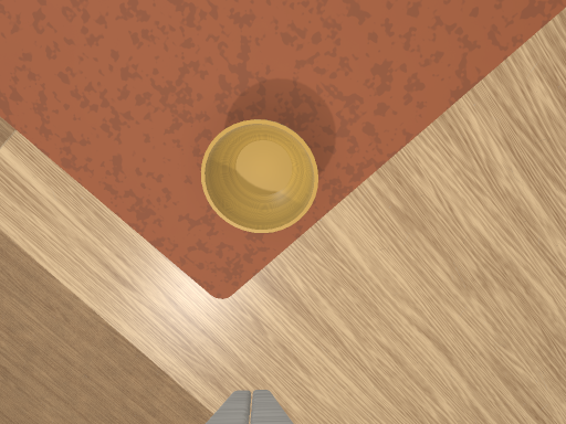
The lateral move that lines the hand up with point 179,156 is 7.8 centimeters left.
Distance from the claw tips to point 472,300 is estimated at 32.2 centimeters.
The forward offset of the bowl near 259,176 from the gripper's fingertips along the tool axis is 23.6 centimeters.
Measured at the fingertips, my distance to point 465,32 is 29.5 centimeters.
